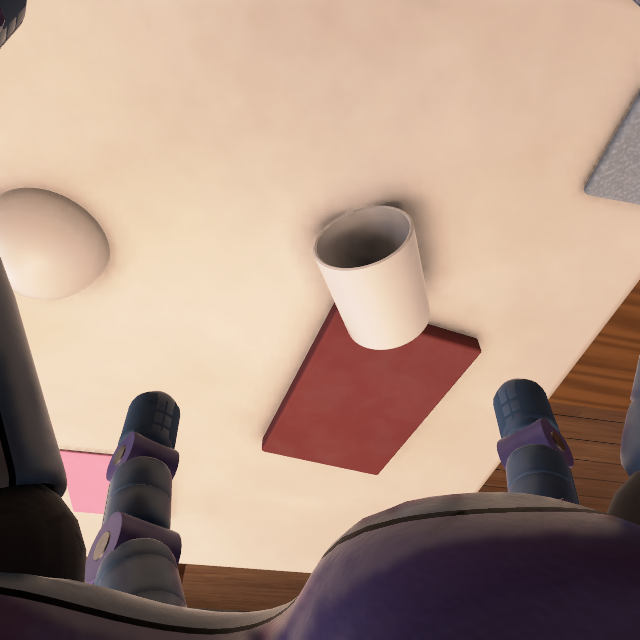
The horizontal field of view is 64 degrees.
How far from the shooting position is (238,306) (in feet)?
1.87

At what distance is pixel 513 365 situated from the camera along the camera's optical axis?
638 mm

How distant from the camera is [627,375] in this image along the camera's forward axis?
3.636 ft

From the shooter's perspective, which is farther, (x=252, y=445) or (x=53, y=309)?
(x=252, y=445)

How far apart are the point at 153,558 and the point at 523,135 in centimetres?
43.5

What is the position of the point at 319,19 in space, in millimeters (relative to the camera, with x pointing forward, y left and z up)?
(384, 0, 224)

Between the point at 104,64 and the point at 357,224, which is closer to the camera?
the point at 104,64

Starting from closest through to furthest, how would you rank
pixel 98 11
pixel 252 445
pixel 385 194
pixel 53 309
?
pixel 98 11 < pixel 385 194 < pixel 53 309 < pixel 252 445

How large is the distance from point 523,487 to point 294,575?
304.1 cm

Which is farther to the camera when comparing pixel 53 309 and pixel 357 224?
pixel 53 309

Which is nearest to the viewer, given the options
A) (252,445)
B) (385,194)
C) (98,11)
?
(98,11)

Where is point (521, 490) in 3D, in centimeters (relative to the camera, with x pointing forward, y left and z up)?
(17.1, -6.7, -5.7)

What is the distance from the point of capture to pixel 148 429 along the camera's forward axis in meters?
0.20

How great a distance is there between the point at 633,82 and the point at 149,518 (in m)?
0.47

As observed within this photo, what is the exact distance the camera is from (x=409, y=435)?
694 millimetres

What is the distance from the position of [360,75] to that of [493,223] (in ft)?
0.63

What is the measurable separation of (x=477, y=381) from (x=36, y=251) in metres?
0.51

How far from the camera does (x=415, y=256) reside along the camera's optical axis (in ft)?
1.48

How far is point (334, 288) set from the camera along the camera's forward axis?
0.46 metres

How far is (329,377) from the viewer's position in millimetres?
615

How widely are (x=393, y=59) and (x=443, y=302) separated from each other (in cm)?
26.0

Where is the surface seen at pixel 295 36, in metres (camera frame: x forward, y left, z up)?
(0.392, 0.019, 0.215)

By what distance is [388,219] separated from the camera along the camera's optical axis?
1.595 feet
